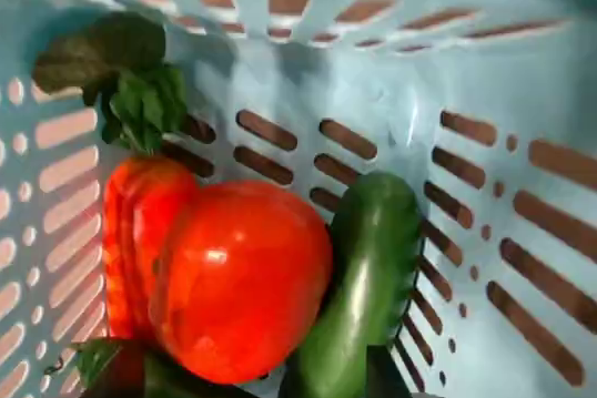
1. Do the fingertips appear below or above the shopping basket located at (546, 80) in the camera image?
Below.
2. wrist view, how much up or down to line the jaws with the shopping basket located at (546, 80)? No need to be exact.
4 in up.
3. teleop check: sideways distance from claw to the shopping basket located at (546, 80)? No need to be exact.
3 in right.
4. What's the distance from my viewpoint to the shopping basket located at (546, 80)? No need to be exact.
Roughly 5 in.
